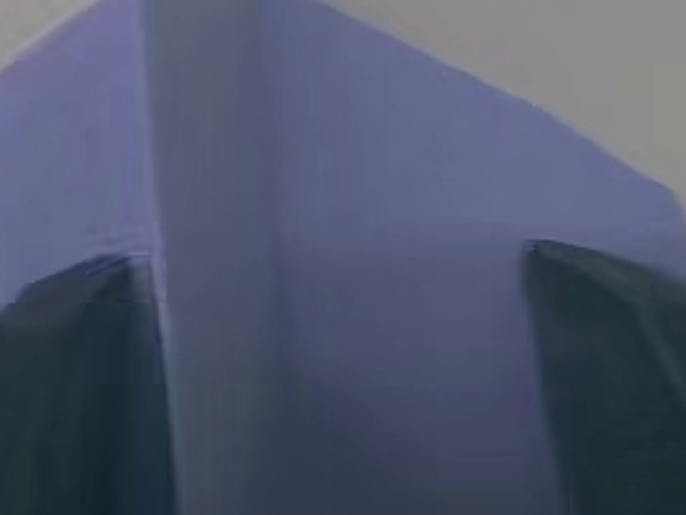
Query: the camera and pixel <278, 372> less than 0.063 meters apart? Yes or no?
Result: No.
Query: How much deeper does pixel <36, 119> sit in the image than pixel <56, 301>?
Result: 0.032 meters.
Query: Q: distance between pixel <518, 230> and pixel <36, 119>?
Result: 0.055 meters.
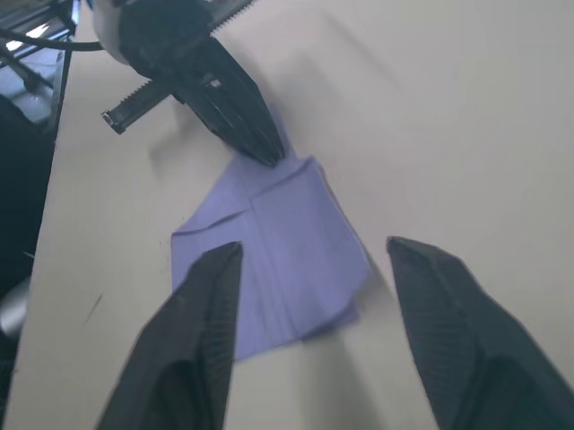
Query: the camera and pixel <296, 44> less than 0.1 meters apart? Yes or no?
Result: No.
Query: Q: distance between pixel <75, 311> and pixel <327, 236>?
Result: 0.137 meters.
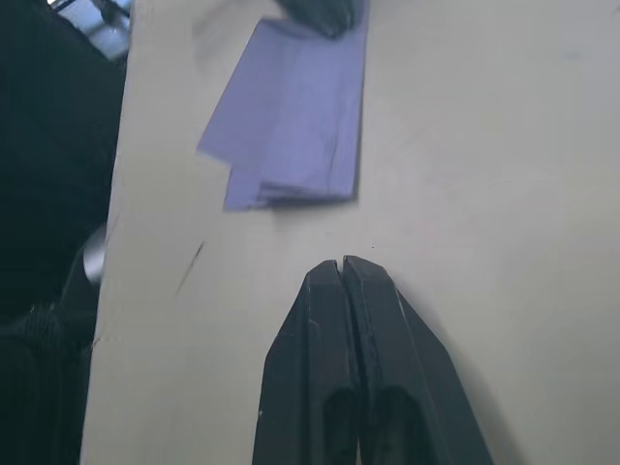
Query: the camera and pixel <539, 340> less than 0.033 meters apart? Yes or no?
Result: No.
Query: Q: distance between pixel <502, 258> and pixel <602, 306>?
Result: 0.021 meters.
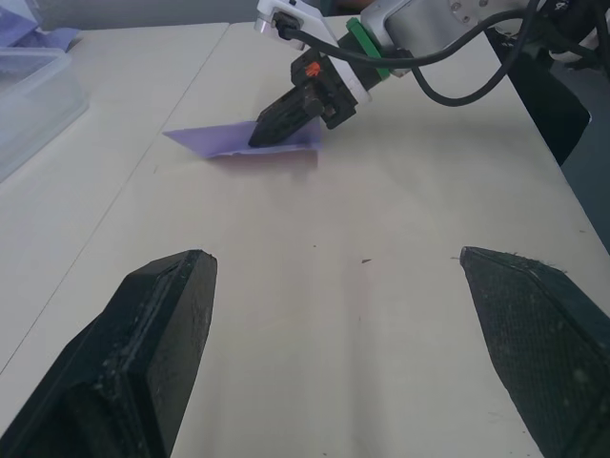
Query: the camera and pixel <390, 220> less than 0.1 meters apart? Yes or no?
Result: No.
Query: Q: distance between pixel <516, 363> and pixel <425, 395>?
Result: 0.148 meters.
